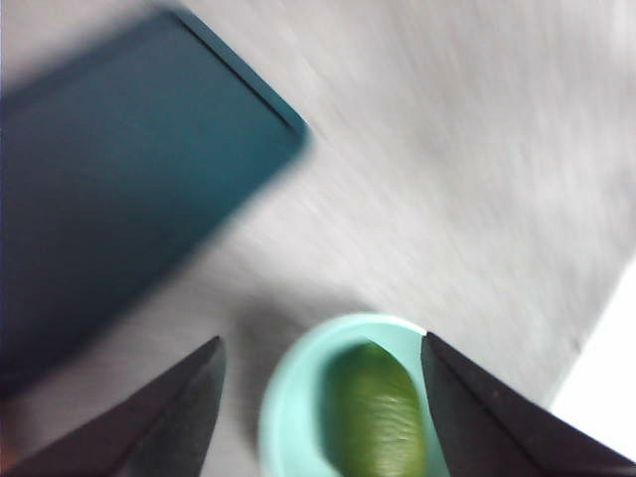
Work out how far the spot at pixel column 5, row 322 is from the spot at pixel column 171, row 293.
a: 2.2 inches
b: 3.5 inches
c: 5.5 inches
b
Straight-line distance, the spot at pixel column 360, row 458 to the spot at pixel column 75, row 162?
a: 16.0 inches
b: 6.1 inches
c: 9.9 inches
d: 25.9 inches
c
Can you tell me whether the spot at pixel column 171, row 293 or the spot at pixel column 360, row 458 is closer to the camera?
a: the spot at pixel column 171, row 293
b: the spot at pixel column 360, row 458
b
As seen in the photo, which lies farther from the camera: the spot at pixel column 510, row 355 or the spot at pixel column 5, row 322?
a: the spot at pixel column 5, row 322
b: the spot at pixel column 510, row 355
b
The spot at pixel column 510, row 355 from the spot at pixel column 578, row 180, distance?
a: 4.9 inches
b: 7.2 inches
b
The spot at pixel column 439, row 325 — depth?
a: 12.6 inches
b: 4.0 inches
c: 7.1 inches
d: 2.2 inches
a
